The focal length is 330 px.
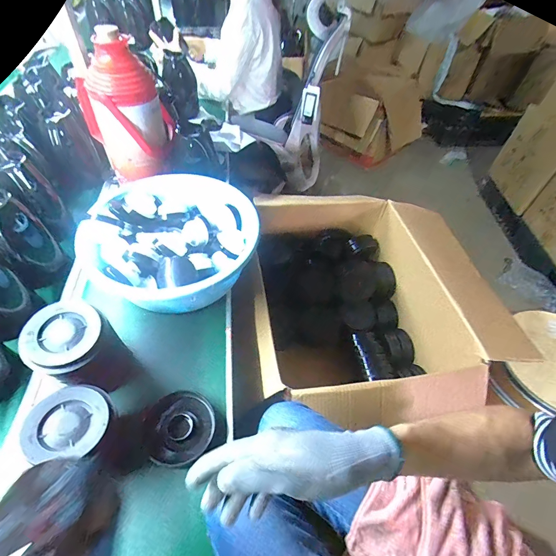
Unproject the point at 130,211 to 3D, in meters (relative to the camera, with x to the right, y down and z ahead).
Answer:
(-0.316, -0.140, 0.690)

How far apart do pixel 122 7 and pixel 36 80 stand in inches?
35.24

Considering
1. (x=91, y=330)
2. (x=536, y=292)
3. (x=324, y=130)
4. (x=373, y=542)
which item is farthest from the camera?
(x=324, y=130)

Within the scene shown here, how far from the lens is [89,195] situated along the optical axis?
95.2cm

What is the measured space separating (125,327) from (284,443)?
0.478m

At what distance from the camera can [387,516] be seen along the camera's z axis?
40.3 centimetres

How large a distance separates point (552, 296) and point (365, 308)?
4.036 feet

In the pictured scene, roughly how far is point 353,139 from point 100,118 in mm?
1803

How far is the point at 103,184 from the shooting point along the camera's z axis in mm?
981

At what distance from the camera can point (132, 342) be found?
0.640 m

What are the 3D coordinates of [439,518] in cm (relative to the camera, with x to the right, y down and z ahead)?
(20.1, 29.9, 39.9)

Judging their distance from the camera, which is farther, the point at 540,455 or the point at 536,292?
the point at 536,292

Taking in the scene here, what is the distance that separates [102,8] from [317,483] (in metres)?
2.096

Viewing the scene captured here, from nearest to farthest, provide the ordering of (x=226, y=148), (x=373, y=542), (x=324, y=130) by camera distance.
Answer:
1. (x=373, y=542)
2. (x=226, y=148)
3. (x=324, y=130)

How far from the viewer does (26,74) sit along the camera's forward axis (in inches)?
39.68

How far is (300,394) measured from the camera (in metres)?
0.629

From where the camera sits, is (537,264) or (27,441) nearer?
(27,441)

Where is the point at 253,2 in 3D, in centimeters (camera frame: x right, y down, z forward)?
(-8.2, -90.1, 109.6)

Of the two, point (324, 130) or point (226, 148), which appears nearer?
point (226, 148)

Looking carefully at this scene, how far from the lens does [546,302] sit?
1.683m

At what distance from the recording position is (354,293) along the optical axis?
1117mm

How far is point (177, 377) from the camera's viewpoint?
0.634 m

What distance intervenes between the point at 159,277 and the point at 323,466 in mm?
503
